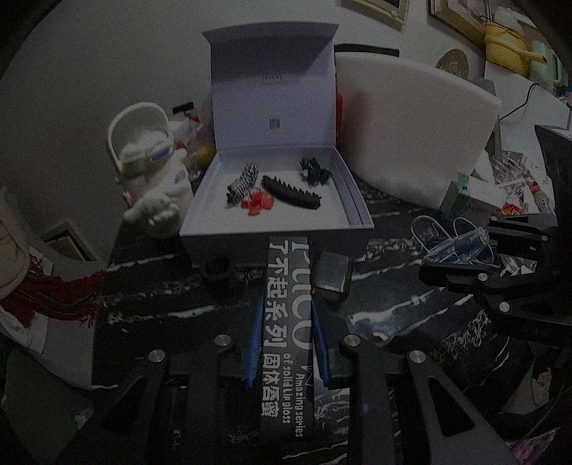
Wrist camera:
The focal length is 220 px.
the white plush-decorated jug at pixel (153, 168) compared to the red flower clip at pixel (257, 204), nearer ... The white plush-decorated jug
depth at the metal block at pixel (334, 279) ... 22 centimetres
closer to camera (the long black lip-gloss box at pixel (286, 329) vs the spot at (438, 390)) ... The spot at (438, 390)
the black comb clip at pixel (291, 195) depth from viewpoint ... 33 centimetres
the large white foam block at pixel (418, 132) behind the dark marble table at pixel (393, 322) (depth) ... 6 centimetres
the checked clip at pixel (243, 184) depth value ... 34 centimetres
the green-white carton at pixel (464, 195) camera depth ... 26 centimetres
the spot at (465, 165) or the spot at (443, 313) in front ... The spot at (443, 313)
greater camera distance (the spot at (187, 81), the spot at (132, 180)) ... The spot at (187, 81)
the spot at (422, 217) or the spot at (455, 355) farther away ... The spot at (422, 217)
